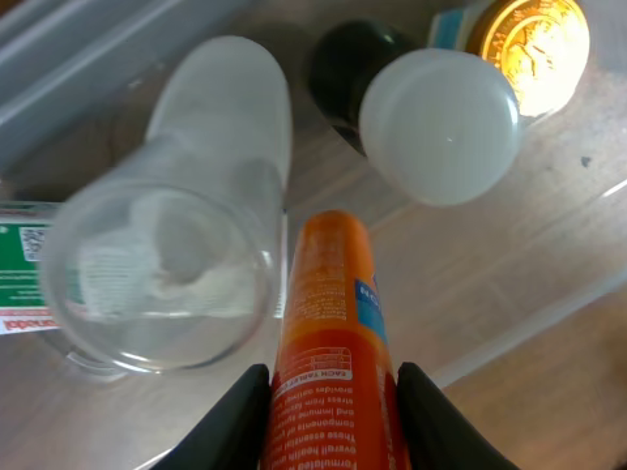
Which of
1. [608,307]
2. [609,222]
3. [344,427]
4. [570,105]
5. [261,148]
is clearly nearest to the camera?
[344,427]

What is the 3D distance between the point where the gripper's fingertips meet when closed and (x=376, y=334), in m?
0.015

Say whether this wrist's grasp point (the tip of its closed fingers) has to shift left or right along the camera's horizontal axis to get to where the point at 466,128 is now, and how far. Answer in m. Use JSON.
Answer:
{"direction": "right", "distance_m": 0.025}

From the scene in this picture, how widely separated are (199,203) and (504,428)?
0.292 m

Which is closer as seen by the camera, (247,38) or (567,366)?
(247,38)

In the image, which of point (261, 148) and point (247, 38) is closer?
point (261, 148)

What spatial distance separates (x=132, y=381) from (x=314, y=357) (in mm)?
188

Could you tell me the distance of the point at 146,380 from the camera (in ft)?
0.768

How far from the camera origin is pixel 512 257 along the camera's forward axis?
0.228 metres

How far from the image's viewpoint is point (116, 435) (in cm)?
24.6

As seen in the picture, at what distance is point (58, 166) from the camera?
187 millimetres

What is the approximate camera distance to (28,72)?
172 millimetres

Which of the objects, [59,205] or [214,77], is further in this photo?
[59,205]

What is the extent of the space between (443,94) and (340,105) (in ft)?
0.139

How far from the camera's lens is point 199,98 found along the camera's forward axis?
8.8cm

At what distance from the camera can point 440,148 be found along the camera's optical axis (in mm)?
81

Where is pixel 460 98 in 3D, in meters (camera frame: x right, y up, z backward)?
(0.028, 0.026, -0.078)

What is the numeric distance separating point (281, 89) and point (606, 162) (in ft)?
0.650

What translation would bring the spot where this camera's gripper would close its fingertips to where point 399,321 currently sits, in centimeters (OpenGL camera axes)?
(4.3, -1.5, -14.1)

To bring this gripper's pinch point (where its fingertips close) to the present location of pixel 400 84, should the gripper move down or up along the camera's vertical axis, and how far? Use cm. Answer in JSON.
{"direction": "up", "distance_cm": 6.2}

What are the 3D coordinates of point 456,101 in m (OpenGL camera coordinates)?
(0.027, 0.025, -0.078)

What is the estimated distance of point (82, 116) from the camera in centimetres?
18.0

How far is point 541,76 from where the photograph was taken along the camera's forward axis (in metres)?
0.136

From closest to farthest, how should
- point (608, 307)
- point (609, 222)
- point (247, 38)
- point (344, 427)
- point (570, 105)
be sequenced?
1. point (344, 427)
2. point (247, 38)
3. point (570, 105)
4. point (609, 222)
5. point (608, 307)

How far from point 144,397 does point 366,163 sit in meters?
0.175

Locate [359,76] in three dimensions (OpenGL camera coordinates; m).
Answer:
(0.012, 0.041, -0.108)
